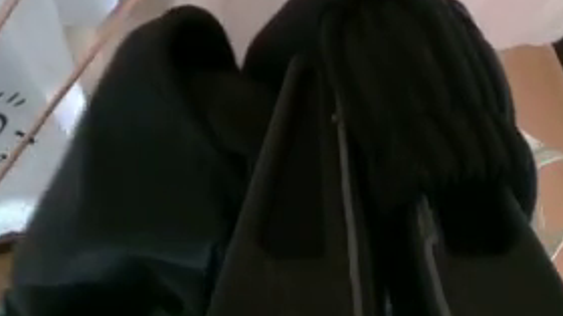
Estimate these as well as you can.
Input: If I drew a straight line from the surface at (x=95, y=13) to the surface at (x=549, y=63), how long would it be?
A. 0.67 metres B. 1.29 metres C. 0.34 metres D. 0.18 metres
Output: B
Input: If I drew a straight line from the surface at (x=539, y=61) to the surface at (x=254, y=1), how long would it be?
A. 0.60 metres B. 0.90 metres
Output: B
Input: Which of these two is further from the camera: the surface at (x=539, y=61), the surface at (x=95, y=13)?
A. the surface at (x=539, y=61) B. the surface at (x=95, y=13)
Output: A
Input: what is distance of the surface at (x=549, y=63) to the camera
A. 0.96 metres B. 0.35 metres C. 0.58 metres D. 1.60 metres
Output: D
